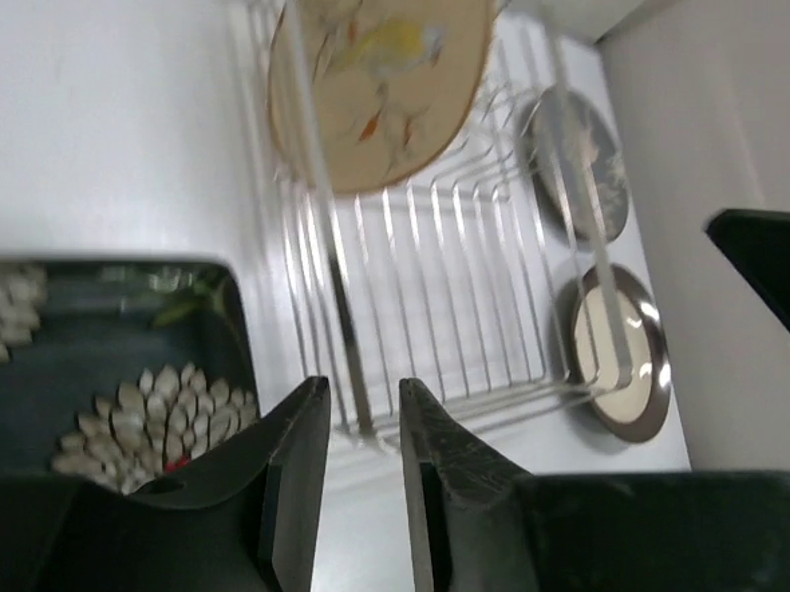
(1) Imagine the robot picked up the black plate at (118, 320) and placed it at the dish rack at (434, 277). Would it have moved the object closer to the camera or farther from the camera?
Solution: farther
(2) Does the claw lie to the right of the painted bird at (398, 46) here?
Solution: no
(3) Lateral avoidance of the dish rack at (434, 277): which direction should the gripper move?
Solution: left
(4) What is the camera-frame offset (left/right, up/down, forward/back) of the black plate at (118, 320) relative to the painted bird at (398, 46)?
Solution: 17.1 centimeters to the left, 18.6 centimeters down, 3.5 centimeters back
